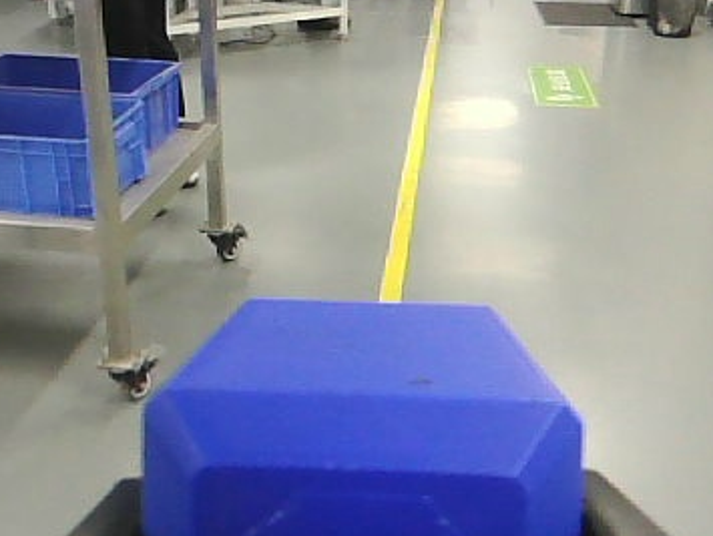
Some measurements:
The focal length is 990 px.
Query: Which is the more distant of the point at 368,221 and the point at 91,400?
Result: The point at 368,221
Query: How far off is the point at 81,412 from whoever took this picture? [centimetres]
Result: 200 centimetres
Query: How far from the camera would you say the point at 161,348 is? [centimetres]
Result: 211 centimetres
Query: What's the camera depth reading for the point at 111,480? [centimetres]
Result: 179 centimetres
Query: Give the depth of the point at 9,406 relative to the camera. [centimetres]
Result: 200 centimetres
